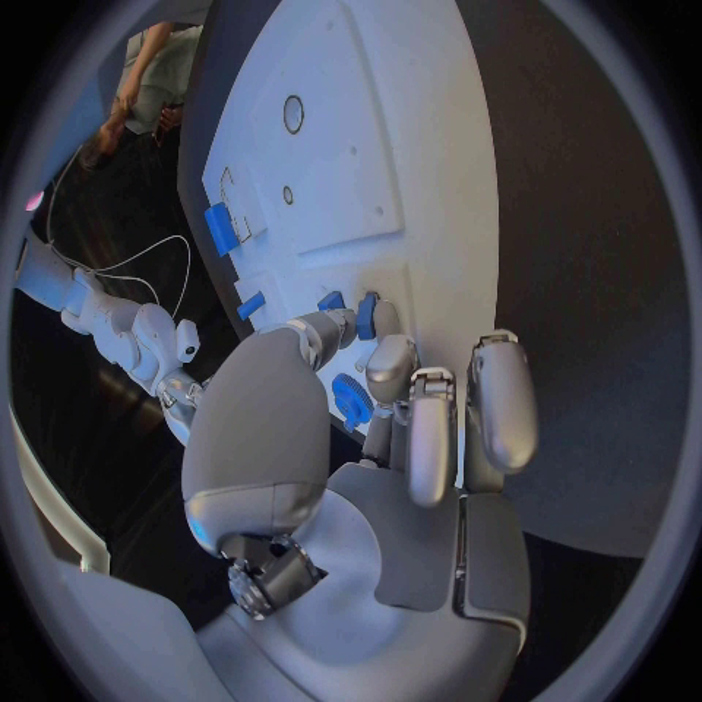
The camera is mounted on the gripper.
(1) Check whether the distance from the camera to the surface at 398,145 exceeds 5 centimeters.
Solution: yes
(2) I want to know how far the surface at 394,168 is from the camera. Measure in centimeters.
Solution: 8.8
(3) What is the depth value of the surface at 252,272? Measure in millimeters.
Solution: 273
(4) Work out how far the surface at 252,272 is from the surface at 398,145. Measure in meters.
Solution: 0.264
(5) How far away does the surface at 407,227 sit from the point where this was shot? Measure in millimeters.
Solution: 104
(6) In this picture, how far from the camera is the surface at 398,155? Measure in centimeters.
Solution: 8.3
